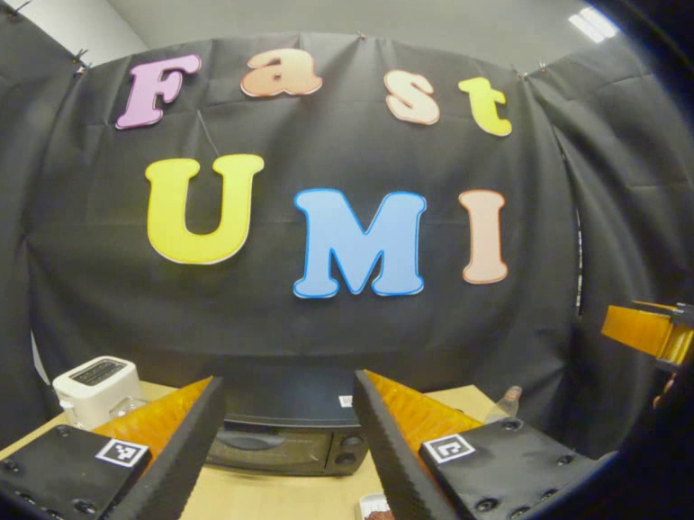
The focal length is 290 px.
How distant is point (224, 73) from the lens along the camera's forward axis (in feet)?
2.21

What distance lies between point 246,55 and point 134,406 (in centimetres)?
121.2

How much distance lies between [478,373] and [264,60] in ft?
4.49

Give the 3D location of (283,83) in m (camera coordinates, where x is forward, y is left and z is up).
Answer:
(0.708, 0.162, 0.611)

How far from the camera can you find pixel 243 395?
45.9cm

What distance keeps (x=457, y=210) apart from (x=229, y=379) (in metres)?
0.77

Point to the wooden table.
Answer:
(264, 514)

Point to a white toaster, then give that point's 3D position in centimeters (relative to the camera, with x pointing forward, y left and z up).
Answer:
(97, 388), at (36.9, 48.7, -31.9)

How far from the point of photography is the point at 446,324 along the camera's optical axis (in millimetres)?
813

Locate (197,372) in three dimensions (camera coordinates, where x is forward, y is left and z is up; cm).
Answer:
(69.5, 41.3, -38.0)

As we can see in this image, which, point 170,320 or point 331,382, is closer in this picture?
point 331,382

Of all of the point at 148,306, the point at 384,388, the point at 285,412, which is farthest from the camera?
the point at 148,306

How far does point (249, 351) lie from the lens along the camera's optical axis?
72.1cm

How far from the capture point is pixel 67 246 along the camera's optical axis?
1.894ft

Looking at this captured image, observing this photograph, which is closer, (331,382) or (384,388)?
(384,388)

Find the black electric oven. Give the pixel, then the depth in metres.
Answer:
(282, 446), 0.376 metres

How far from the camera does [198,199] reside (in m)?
0.69

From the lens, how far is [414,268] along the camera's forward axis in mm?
786

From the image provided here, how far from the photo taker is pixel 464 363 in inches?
32.96

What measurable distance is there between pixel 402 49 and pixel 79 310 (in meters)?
1.51
